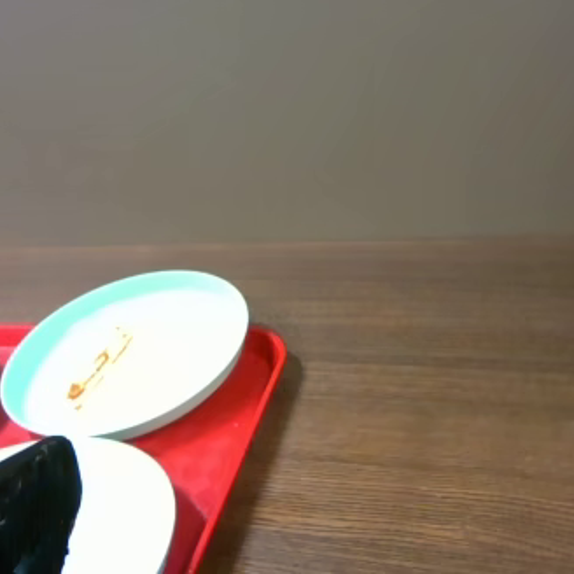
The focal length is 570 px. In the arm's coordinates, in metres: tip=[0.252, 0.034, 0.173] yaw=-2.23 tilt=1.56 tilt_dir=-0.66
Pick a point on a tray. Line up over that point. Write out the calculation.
Tray: pixel (242, 408)
Spot straight below the gripper: below the image
Error right in the image ≈ -0.094 m
Error up in the image ≈ 0.239 m
Image right, in the arm's axes = (cos(yaw), sin(yaw)) = (cos(-2.23), sin(-2.23)) = (-0.612, -0.790)
Image up, in the arm's axes = (-sin(yaw), cos(yaw)) = (0.790, -0.612)
Move = error right × image right + error up × image up = -0.094 × (-0.612, -0.790) + 0.239 × (0.790, -0.612) = (0.246, -0.072) m
Goal = tip + move = (0.252, 0.034) + (0.246, -0.072) = (0.498, -0.038) m
Length of the move = √(0.246² + (-0.072)²) = 0.256 m
Lined up before moving (within 0.02 m)? 0.256 ≥ 0.02, so no
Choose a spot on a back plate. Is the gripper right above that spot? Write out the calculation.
Back plate: pixel (126, 350)
Spot straight below the gripper: below the image
Error right in the image ≈ -0.197 m
Error up in the image ≈ 0.303 m
Image right, in the arm's axes = (cos(yaw), sin(yaw)) = (cos(-2.23), sin(-2.23)) = (-0.612, -0.790)
Image up, in the arm's axes = (-sin(yaw), cos(yaw)) = (0.790, -0.612)
Move = error right × image right + error up × image up = -0.197 × (-0.612, -0.790) + 0.303 × (0.790, -0.612) = (0.360, -0.030) m
Goal = tip + move = (0.252, 0.034) + (0.360, -0.030) = (0.612, 0.004) m
Length of the move = √(0.360² + (-0.030)²) = 0.361 m
Lined up (within 0.02 m)? 0.361 ≥ 0.02, so no
